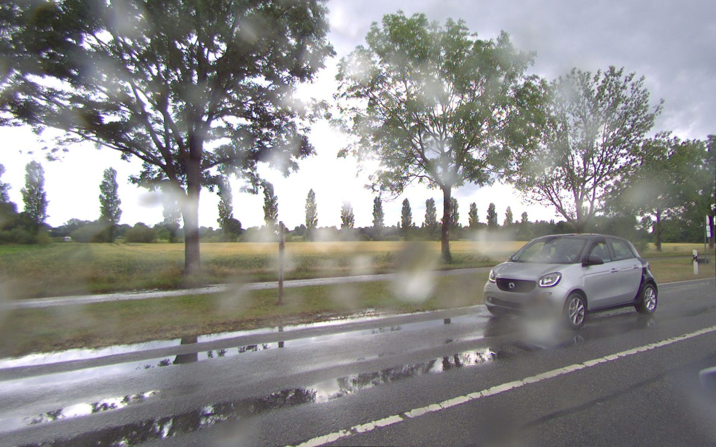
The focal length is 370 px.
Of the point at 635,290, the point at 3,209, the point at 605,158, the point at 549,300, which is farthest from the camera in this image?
the point at 3,209

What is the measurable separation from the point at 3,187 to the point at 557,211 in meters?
51.9

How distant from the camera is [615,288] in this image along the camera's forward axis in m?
6.71

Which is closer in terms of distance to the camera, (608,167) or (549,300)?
(549,300)

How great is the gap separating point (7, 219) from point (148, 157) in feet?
124

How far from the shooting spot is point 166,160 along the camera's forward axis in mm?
13404

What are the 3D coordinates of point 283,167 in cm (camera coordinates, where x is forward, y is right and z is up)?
(1526, -319, 236)

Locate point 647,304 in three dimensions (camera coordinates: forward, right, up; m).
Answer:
(7.48, 5.85, -1.54)

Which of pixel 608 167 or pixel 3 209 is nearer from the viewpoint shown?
pixel 608 167

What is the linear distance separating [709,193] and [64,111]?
56.5 metres

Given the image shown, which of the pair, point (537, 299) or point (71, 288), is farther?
point (71, 288)

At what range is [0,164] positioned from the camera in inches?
1463

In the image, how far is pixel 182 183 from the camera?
14.1 metres

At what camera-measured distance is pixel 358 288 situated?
10.5 metres

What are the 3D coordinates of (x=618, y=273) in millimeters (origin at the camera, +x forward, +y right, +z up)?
(6765, 4758, -845)

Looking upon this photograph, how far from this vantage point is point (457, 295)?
30.4ft

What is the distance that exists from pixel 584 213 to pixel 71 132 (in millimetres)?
32069

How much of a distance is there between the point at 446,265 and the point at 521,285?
40.8 ft

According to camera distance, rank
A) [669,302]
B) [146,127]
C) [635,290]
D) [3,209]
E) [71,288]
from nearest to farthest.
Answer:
1. [635,290]
2. [669,302]
3. [71,288]
4. [146,127]
5. [3,209]

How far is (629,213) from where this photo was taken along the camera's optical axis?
115ft

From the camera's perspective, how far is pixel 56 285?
35.5 feet

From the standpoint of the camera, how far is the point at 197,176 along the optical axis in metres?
14.3

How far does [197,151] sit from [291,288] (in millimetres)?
6805
